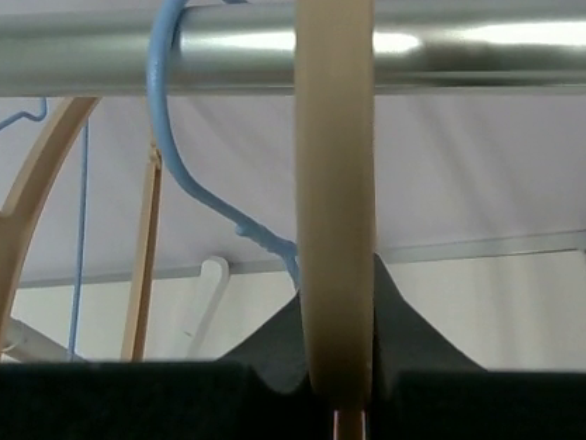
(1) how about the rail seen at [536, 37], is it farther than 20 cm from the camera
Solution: no
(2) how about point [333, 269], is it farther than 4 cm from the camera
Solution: yes
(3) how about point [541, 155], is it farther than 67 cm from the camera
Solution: no
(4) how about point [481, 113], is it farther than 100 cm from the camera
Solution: no
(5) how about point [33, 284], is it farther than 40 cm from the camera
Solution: yes
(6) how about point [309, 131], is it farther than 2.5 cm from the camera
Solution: yes
